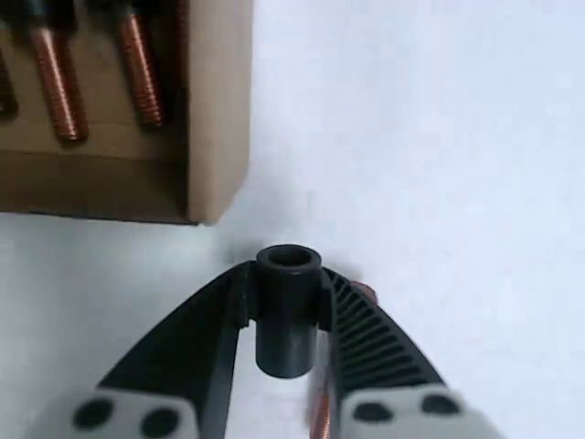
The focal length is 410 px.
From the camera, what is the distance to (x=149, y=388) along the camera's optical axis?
80 mm

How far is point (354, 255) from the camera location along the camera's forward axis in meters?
0.145

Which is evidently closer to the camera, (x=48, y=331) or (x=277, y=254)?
(x=277, y=254)

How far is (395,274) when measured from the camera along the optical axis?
14.8 cm

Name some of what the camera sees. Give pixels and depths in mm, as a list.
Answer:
- copper threaded bolt (317,417): 167 mm
- black sleeve (288,310): 121 mm

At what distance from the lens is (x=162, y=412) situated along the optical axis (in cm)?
7.3

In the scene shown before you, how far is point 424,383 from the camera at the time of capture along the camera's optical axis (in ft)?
0.277

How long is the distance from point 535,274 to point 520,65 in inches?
2.83

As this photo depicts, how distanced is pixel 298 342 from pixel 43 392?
0.401ft

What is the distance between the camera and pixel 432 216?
0.455 feet

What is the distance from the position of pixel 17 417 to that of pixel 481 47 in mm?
230

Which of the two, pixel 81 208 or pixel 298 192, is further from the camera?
pixel 298 192

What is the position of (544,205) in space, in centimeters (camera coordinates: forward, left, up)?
(13.6, -8.0, 0.5)

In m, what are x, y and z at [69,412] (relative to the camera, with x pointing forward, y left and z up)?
(0.072, 0.040, -0.034)

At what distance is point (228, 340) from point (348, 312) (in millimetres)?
33

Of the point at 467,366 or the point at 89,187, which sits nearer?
the point at 89,187

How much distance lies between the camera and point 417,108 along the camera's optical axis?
125 millimetres

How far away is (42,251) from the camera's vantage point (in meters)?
0.147
